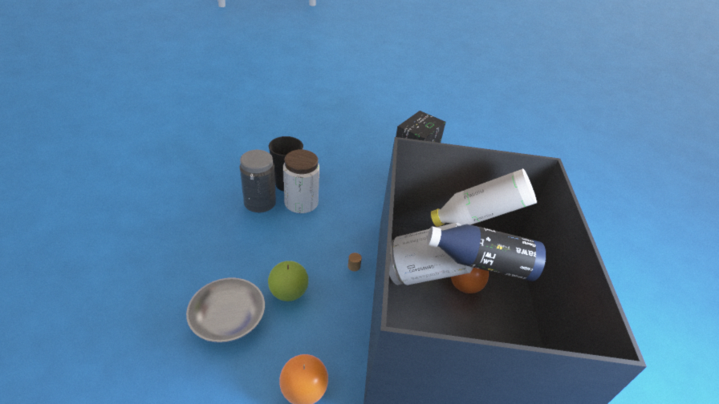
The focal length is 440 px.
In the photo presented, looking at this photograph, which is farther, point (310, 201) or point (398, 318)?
point (310, 201)

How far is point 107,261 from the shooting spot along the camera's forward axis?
0.81 meters

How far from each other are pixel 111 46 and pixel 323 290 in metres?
1.21

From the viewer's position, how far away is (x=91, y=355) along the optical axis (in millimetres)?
672

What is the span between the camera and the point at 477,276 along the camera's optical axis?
2.537ft

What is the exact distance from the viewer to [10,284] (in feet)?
2.46

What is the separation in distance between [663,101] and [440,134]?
1.04 m

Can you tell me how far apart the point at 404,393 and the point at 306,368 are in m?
0.14

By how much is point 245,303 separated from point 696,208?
108.5 centimetres

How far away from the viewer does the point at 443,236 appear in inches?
26.26

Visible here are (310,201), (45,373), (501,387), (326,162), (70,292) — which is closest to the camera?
(501,387)

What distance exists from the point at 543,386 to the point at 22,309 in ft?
2.62

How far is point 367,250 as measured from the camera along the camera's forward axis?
2.890 ft

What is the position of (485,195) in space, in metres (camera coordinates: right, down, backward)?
(0.208, -0.011, -0.731)

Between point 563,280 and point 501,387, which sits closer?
point 501,387

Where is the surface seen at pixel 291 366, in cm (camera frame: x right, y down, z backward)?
(-9.6, 23.3, -62.3)

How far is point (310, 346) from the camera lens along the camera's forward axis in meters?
0.71

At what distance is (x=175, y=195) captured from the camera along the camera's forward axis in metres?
0.95

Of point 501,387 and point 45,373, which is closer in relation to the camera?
point 501,387

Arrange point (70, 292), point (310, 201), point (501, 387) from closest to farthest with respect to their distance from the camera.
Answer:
point (501, 387), point (70, 292), point (310, 201)

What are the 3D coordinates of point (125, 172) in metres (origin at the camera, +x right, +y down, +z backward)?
(-0.527, -0.066, -0.992)

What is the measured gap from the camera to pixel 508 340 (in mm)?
752

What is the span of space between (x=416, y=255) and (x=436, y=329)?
5.36 inches
